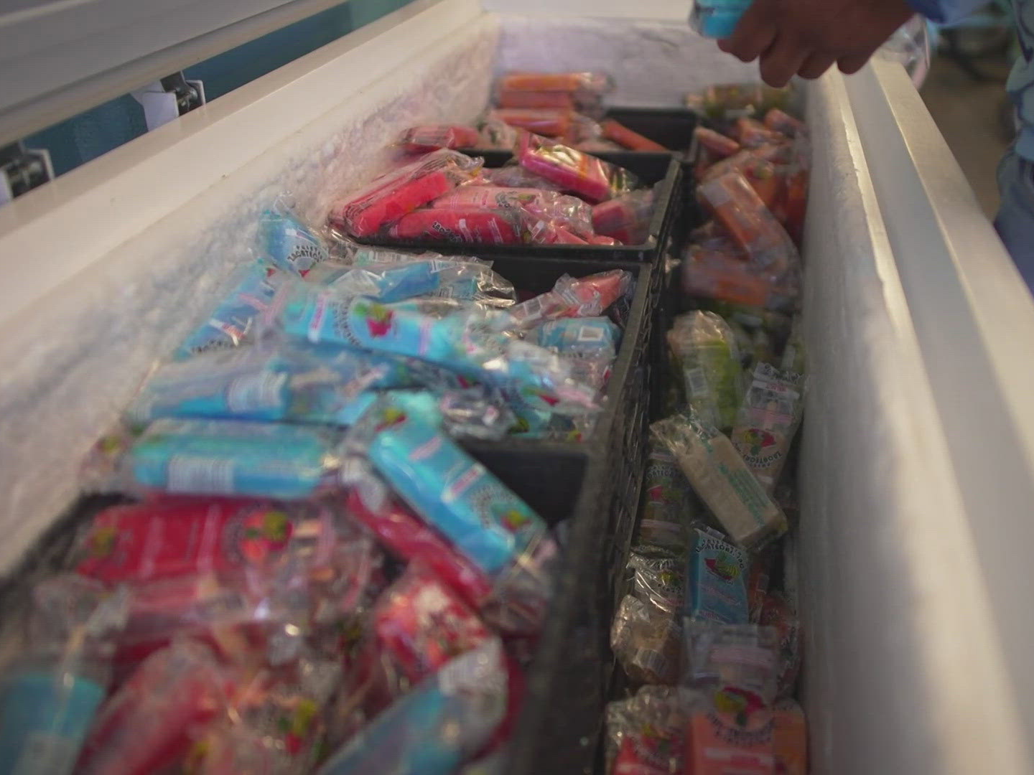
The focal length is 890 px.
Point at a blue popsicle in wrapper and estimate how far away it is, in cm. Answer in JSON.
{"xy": [232, 459], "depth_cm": 45.7}
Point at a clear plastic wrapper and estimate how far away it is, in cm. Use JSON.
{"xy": [433, 344], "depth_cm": 52.5}
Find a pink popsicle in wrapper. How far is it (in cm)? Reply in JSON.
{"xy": [524, 203], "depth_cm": 74.1}
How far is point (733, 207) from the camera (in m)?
0.91
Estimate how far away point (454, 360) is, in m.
0.53
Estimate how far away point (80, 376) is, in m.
0.48
